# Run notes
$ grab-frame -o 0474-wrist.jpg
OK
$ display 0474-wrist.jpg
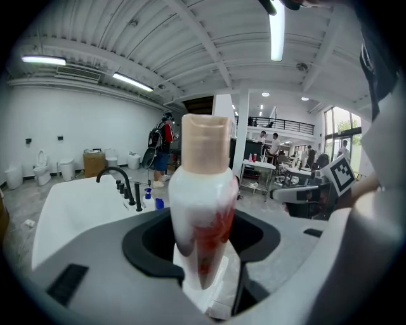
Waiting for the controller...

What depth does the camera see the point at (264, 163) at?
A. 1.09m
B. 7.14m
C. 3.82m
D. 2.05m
D

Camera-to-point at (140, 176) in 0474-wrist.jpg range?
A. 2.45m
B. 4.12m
A

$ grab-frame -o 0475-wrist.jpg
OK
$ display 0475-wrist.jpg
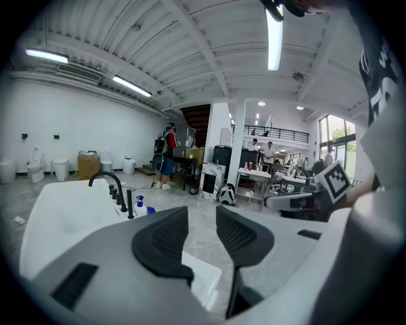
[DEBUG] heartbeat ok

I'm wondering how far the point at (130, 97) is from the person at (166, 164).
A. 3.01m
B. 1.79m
A

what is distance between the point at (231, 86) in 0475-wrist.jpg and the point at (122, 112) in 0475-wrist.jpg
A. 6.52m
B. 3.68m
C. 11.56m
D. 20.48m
B

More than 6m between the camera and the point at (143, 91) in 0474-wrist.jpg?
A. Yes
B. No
B

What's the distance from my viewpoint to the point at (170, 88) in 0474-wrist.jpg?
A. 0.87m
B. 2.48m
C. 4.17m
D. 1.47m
B

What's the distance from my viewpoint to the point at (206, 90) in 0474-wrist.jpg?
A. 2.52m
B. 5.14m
A

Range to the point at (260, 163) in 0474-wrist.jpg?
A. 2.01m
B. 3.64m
A

